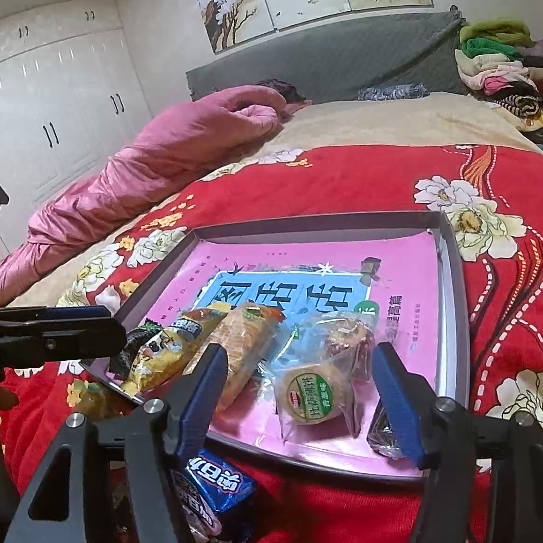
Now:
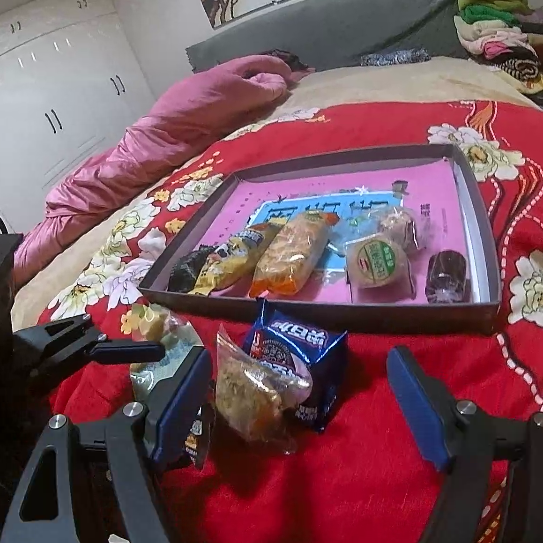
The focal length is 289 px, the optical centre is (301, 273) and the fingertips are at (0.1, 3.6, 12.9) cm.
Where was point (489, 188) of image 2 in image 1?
[479, 272]
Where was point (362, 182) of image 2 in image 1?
[328, 256]
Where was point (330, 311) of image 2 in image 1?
[250, 450]
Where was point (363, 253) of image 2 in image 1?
[295, 386]
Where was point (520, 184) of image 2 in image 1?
[518, 267]
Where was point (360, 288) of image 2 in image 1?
[292, 423]
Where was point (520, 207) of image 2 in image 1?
[515, 307]
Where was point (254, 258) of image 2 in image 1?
[190, 352]
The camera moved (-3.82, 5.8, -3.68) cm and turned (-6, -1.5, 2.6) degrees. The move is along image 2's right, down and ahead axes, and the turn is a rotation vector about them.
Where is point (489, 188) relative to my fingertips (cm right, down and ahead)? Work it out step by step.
Same point in image 1: (479, 272)
Lens distortion: too large to triangulate
Estimated depth ≈ 23.8 cm
Right of the camera ≈ 19.0 cm
Down from the camera ≈ -8.7 cm
From the fingertips = (right, down, depth) - fingertips = (19.0, -8.7, 23.8) - (0.1, 3.6, 12.9) = (18.9, -12.3, 10.9) cm
Between the fingers? no
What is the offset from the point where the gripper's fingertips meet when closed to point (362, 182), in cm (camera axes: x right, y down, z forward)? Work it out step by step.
Same point in image 1: (328, 256)
Lens distortion: too large to triangulate
Estimated depth ≈ 31.5 cm
Right of the camera ≈ 7.0 cm
Down from the camera ≈ -10.6 cm
From the fingertips = (right, down, depth) - fingertips = (7.0, -10.6, 31.5) - (0.1, 3.6, 12.9) = (6.9, -14.2, 18.6) cm
Between the fingers? no
